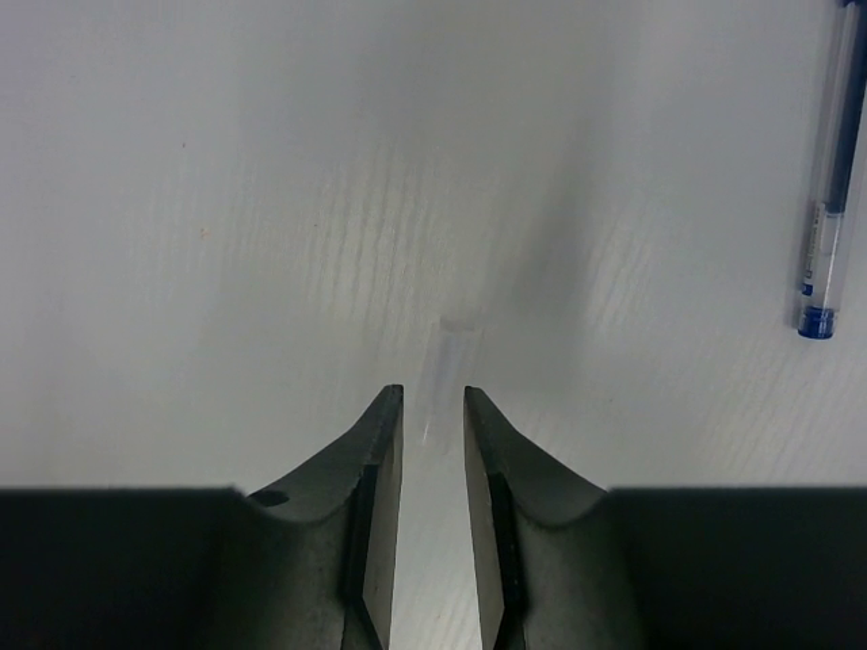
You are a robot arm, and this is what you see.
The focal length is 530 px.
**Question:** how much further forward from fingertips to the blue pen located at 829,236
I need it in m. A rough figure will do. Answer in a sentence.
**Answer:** The forward offset of the blue pen located at 829,236 from the gripper's fingertips along the tool axis is 0.03 m.

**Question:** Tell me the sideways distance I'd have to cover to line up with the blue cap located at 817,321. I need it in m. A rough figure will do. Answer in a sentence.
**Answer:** Relative to the jaws, the side-to-side position of the blue cap located at 817,321 is 0.11 m to the right.

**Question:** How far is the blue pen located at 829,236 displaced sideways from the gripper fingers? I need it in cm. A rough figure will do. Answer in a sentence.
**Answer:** The left/right displacement of the blue pen located at 829,236 relative to the tool tip is 11 cm to the right.

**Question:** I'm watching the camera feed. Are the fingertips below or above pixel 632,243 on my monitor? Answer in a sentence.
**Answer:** In the frame, the fingertips are below pixel 632,243.

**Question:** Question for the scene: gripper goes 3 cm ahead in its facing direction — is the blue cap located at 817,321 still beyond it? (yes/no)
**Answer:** no

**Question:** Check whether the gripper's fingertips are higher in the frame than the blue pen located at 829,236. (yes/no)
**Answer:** No.

